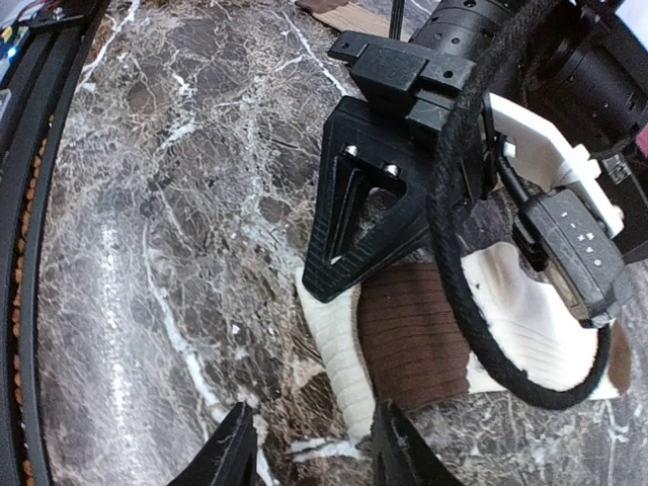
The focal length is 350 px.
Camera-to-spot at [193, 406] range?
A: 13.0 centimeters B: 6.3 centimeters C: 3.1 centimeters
A

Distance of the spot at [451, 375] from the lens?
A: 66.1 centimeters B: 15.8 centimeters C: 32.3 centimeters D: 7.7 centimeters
B

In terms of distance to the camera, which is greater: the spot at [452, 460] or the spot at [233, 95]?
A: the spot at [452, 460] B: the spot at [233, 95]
B

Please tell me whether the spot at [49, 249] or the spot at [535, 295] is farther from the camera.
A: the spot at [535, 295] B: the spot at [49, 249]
A

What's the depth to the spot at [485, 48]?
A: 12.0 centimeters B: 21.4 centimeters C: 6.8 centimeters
A

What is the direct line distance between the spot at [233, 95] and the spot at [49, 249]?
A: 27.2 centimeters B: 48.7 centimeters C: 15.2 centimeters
C

